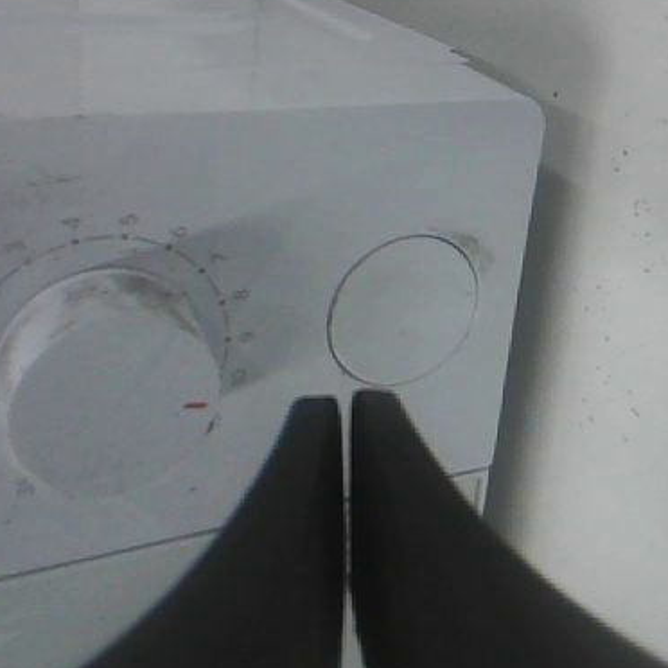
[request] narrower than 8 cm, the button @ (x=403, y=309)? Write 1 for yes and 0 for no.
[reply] 1
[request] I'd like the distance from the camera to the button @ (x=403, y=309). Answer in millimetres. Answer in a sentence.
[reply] Measured from the camera, the button @ (x=403, y=309) is 186 mm away.
